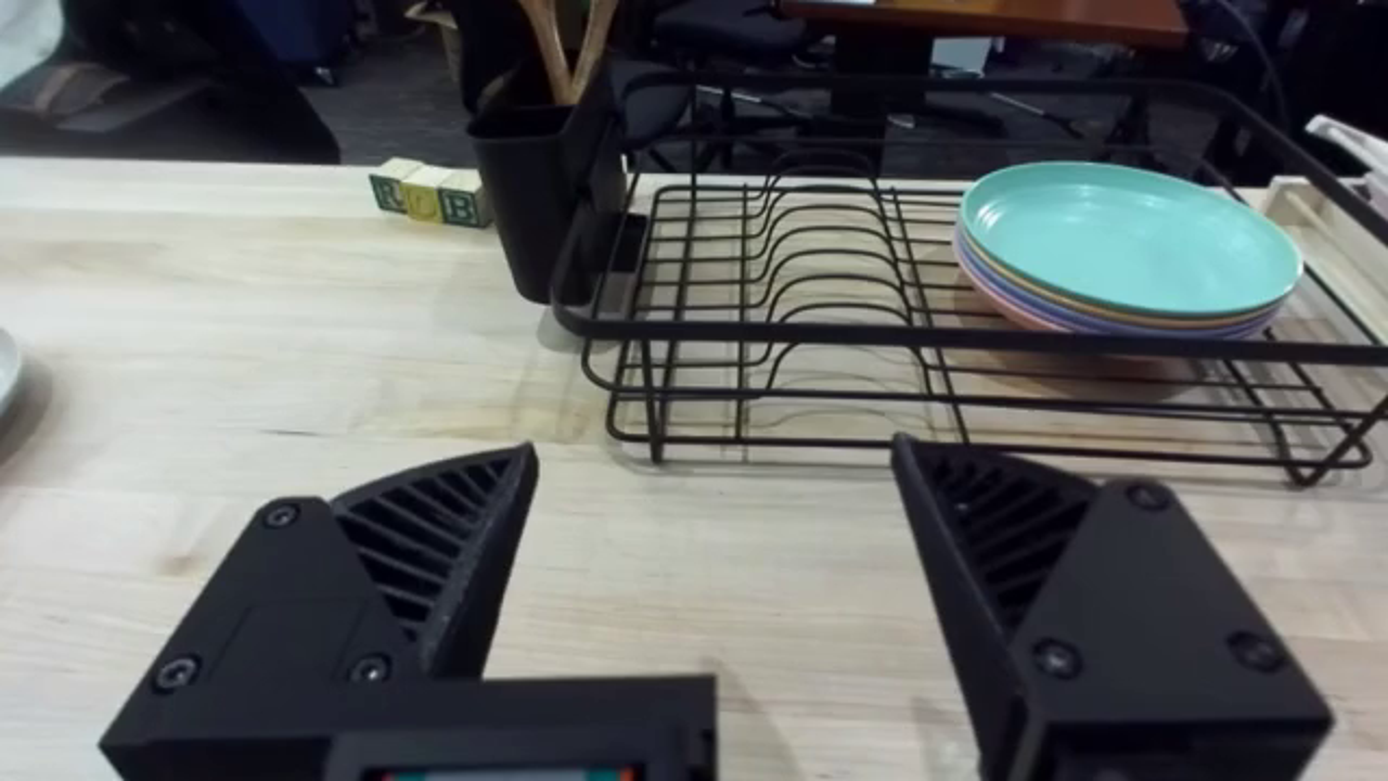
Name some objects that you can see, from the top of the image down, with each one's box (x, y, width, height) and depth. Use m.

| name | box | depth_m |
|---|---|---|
| black office chair | [442, 0, 250, 154] | 1.863 |
| black utensil holder | [468, 59, 159, 245] | 0.385 |
| black wire dish rack | [553, 74, 835, 412] | 0.505 |
| wooden alphabet block | [369, 158, 54, 57] | 0.581 |
| turquoise plate | [961, 163, 342, 154] | 0.472 |
| wooden alphabet block | [401, 165, 52, 58] | 0.575 |
| wooden alphabet block | [438, 171, 54, 57] | 0.566 |
| white plate | [0, 330, 24, 84] | 0.435 |

